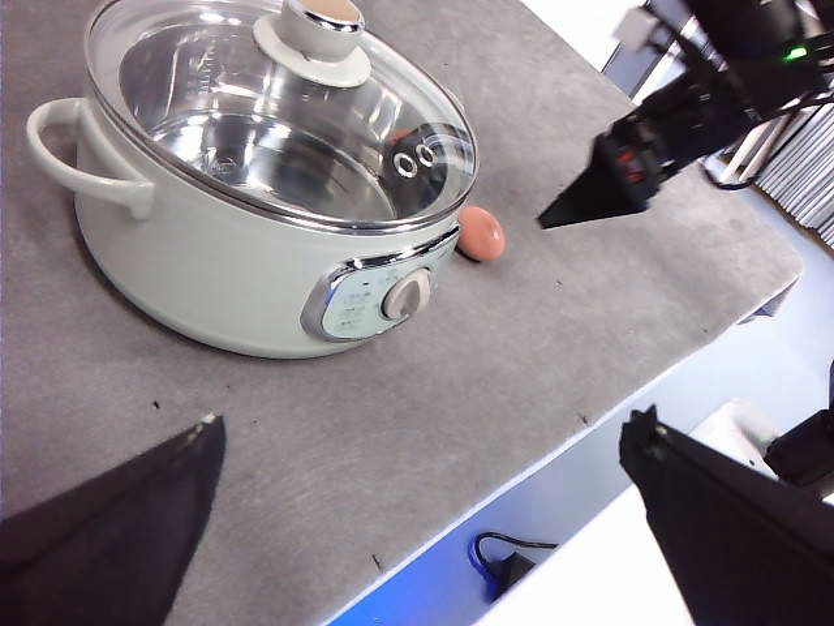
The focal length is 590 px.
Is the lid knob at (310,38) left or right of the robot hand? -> left
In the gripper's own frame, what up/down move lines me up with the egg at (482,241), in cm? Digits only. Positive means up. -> -5.9
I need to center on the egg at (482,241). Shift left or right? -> right
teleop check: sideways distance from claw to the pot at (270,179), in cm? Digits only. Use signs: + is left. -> 12.3
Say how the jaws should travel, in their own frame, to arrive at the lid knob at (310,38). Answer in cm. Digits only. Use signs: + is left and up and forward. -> (6.4, 9.9, 24.4)
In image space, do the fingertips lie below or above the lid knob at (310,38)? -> below
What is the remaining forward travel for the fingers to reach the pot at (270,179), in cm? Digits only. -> 36.0
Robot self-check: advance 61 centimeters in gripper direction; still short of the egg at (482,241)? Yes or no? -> no
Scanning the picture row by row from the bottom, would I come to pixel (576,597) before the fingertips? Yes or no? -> yes
